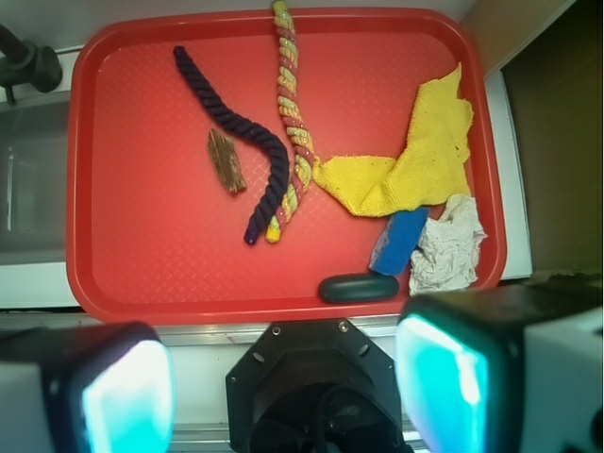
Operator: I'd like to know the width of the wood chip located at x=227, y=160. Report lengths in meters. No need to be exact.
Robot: Approximately 0.02 meters.
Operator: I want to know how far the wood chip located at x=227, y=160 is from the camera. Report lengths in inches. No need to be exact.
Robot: Roughly 11 inches from the viewpoint.
